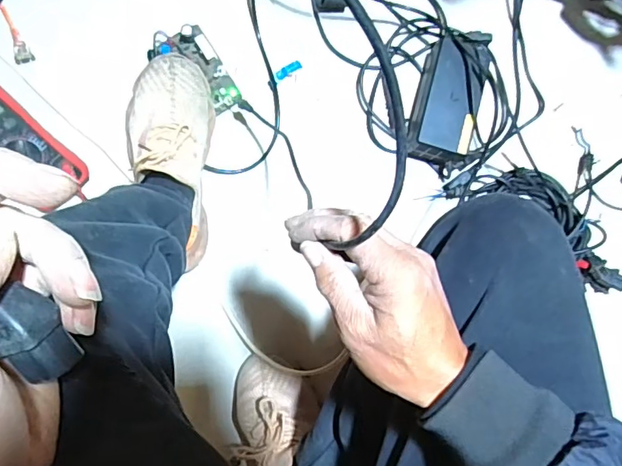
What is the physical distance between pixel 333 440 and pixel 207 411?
0.876 ft

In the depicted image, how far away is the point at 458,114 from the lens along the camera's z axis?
699 mm

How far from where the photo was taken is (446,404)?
1.004ft

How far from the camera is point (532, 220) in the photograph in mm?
396

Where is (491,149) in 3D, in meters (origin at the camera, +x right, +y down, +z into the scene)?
(0.264, -0.123, 0.732)

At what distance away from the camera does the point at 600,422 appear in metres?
0.299

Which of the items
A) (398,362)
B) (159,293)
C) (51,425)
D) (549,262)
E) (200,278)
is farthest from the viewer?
(200,278)

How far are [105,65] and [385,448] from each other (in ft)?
2.168

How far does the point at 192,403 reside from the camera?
73.8 centimetres

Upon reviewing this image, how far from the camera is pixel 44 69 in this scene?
0.749 m

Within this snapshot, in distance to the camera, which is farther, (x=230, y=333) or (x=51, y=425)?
(x=230, y=333)

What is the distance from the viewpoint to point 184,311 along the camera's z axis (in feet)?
2.433

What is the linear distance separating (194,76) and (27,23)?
0.855ft

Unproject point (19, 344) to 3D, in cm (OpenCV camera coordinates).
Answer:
(-10.7, 4.1, 18.9)

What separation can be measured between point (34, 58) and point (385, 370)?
0.700 m

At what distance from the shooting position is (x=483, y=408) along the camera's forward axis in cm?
29.9

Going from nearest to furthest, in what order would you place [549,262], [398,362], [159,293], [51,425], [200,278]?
[51,425], [398,362], [159,293], [549,262], [200,278]

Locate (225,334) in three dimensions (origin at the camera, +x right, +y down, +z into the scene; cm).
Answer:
(-12.6, 15.1, 75.1)

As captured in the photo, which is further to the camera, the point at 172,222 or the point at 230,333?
the point at 230,333

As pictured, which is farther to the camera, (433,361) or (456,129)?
(456,129)

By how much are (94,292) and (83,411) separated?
2.96 inches

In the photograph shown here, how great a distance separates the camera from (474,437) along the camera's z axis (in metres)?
0.300

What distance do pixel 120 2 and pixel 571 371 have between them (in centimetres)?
74.8
